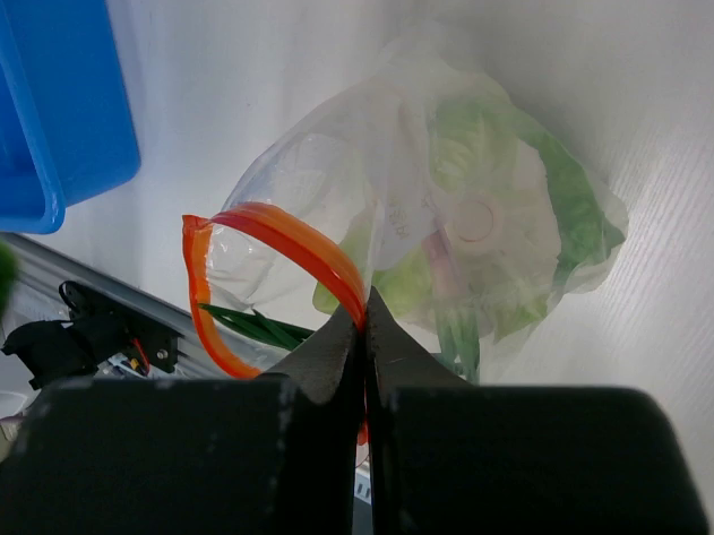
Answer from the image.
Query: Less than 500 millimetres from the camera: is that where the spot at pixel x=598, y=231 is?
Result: Yes.
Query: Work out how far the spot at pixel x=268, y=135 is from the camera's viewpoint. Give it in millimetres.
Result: 423 millimetres.
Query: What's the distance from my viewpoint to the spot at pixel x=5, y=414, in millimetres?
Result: 466 millimetres.
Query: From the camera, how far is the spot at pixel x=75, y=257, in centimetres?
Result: 61.8 centimetres.
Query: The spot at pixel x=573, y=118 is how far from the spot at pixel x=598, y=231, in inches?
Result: 3.3 inches.
